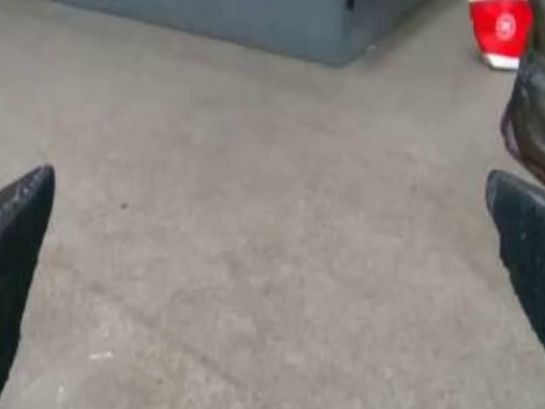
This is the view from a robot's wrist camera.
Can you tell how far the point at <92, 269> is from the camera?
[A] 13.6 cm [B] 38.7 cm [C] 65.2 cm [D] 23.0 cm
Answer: C
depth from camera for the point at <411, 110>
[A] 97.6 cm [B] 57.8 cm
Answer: A
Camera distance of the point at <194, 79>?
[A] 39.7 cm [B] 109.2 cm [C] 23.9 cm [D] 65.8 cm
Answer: B
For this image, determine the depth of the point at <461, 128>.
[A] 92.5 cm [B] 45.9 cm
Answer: A
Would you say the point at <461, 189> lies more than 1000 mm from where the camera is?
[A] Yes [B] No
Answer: B
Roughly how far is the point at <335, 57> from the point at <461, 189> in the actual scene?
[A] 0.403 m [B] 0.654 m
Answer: A
